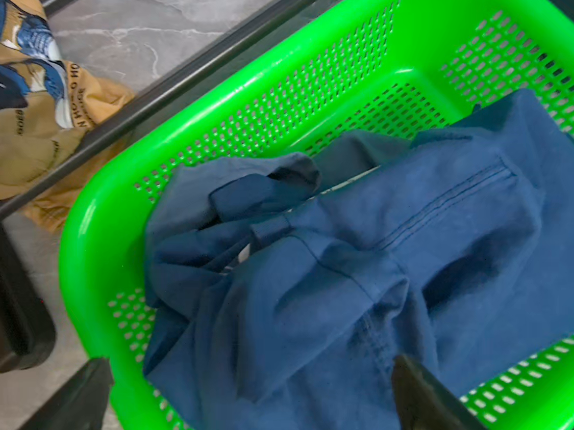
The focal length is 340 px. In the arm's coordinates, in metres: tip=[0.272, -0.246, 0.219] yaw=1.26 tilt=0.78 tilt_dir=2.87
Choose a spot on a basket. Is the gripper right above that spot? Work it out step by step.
Basket: at (446, 35)
Where the gripper would land: (260, 344)
Gap right in the picture: about 0.163 m
Gap up in the picture: about 0.222 m
Picture right, in the arm's axes = (cos(yaw), sin(yaw)) = (cos(1.26), sin(1.26)) = (0.306, 0.952)
Picture up, in the arm's axes = (-sin(yaw), cos(yaw)) = (-0.952, 0.306)
Move = gap right * picture right + gap up * picture up = 0.163 * (0.306, 0.952) + 0.222 * (-0.952, 0.306) = (-0.161, 0.223) m
Target = tip + move = (0.272, -0.246) + (-0.161, 0.223) = (0.111, -0.023) m
Length of the move = sqrt((-0.161)^2 + 0.223^2) = 0.275 m
Lined up (within 0.02 m)? 0.275 >= 0.02, so no
